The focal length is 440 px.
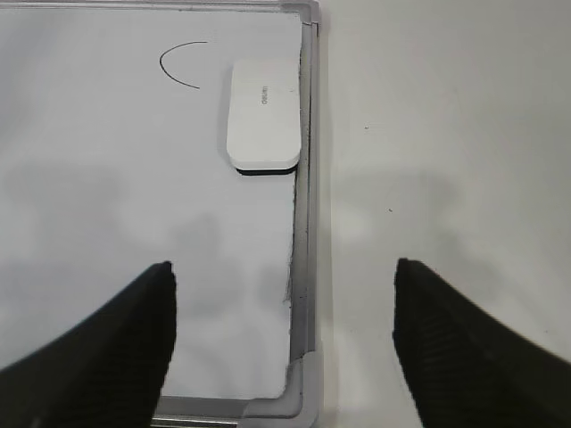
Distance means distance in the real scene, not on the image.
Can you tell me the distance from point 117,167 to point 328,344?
0.235 metres

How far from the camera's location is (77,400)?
66 mm

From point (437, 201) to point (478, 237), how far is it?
43 millimetres

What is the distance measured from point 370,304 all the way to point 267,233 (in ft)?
0.312

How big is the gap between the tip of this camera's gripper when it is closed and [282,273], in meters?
0.205

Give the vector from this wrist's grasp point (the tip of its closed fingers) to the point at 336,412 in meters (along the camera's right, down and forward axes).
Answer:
(0.032, 0.111, 0.159)

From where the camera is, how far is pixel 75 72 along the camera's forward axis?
45.7 centimetres

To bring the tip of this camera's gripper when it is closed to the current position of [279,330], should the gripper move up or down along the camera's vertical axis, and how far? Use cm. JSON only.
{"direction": "down", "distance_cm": 6.5}

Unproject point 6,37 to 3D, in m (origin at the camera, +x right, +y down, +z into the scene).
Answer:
(-0.315, -0.180, 0.493)

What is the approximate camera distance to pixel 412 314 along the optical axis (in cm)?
10.5

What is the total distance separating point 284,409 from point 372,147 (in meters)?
0.235

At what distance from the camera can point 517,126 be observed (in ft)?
1.358

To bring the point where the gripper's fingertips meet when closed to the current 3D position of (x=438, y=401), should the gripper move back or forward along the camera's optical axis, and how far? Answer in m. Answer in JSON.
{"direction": "back", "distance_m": 0.029}

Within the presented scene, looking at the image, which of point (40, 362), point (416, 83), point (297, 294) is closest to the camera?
point (40, 362)

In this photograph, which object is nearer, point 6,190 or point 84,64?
point 6,190

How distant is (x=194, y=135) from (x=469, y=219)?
9.88 inches

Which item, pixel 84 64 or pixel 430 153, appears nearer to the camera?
pixel 430 153

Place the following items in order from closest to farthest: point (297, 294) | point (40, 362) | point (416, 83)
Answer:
point (40, 362) < point (297, 294) < point (416, 83)

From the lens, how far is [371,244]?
0.347 meters

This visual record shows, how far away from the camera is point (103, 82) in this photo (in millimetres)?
449

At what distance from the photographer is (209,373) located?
28.3cm

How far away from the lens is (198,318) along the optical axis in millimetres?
306

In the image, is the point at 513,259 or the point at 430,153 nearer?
the point at 513,259

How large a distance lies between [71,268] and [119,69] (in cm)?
22.7

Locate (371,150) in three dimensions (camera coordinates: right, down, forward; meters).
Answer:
(0.077, -0.043, 0.399)

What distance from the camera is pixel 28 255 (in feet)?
1.113

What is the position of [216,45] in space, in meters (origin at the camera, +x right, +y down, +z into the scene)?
(-0.078, -0.167, 0.481)
